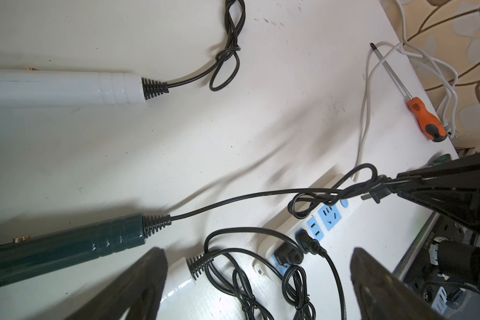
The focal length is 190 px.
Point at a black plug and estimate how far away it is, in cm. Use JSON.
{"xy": [310, 244], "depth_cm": 24.0}
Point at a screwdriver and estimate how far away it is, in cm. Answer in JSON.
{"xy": [431, 127], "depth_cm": 41.3}
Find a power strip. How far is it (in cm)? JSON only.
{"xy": [325, 218], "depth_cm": 28.0}
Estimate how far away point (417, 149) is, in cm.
42.1
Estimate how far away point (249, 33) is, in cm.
31.3
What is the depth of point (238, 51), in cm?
30.1
